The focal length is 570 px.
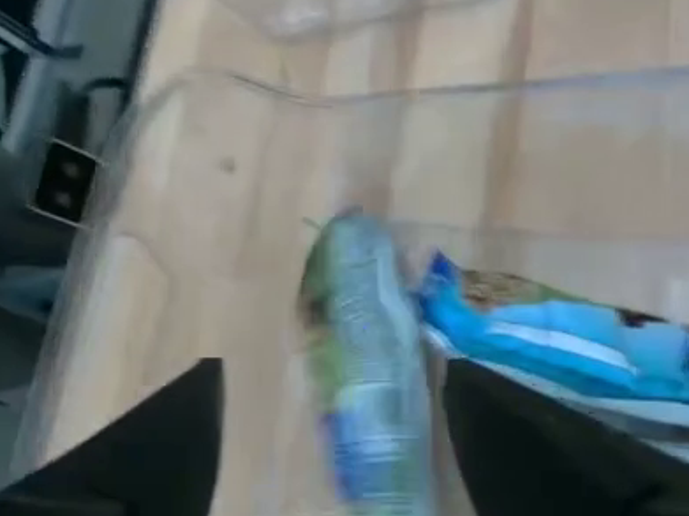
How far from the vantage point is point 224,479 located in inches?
9.78

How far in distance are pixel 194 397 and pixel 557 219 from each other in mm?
172

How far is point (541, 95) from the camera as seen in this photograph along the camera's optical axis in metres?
0.234

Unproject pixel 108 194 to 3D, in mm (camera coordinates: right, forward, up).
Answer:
(-143, 333, 39)

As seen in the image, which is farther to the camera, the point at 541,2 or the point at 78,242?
the point at 78,242

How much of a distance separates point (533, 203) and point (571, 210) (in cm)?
1.4

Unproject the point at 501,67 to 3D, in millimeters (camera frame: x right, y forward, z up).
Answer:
(63, 246, 78)

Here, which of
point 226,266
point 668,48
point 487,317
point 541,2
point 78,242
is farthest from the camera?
point 78,242

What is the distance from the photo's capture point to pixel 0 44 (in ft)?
6.272

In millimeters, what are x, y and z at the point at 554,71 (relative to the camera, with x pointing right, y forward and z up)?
(81, 235, 73)

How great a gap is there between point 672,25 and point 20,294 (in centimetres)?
93.7

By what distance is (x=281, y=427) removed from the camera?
244 millimetres

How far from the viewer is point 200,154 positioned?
315 mm

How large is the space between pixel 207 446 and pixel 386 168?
0.620ft

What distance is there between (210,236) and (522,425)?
23.5 cm

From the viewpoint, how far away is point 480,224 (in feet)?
0.756

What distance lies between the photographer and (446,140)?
24.8cm

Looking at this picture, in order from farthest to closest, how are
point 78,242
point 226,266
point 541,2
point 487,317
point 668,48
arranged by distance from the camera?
1. point 78,242
2. point 226,266
3. point 541,2
4. point 668,48
5. point 487,317

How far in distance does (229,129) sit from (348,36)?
3.07 inches

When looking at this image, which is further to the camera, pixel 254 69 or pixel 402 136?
pixel 254 69

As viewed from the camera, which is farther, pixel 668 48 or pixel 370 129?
pixel 370 129

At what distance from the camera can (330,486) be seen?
0.226 metres

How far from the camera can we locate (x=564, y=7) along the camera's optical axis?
24.1 centimetres
